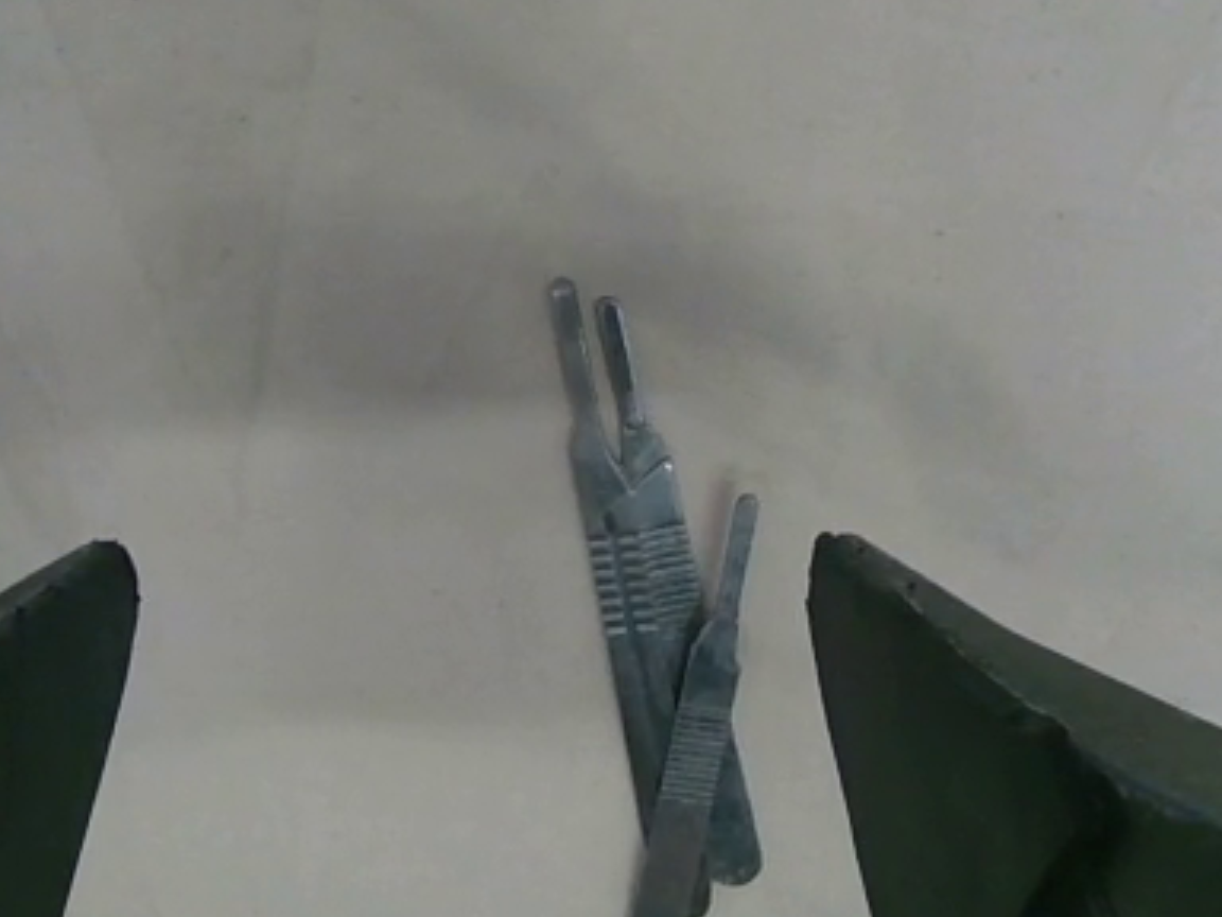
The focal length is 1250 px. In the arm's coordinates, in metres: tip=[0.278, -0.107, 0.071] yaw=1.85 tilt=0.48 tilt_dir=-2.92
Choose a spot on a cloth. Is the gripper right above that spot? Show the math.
Cloth: at (100, 23)
Spot straight below the gripper: (477, 377)
Error right in the image ≈ -0.054 m
Error up in the image ≈ 0.056 m
Image right, in the arm's axes = (cos(yaw), sin(yaw)) = (cos(1.85), sin(1.85)) = (-0.276, 0.961)
Image up, in the arm's axes = (-sin(yaw), cos(yaw)) = (-0.961, -0.276)
Move = error right × image right + error up × image up = -0.054 × (-0.276, 0.961) + 0.056 × (-0.961, -0.276) = (-0.039, -0.067) m
Target = tip + move = (0.278, -0.107) + (-0.039, -0.067) = (0.239, -0.174) m
Distance to move = √((-0.039)² + (-0.067)²) = 0.078 m
Lined up (within 0.02 m)? 0.078 ≥ 0.02, so no
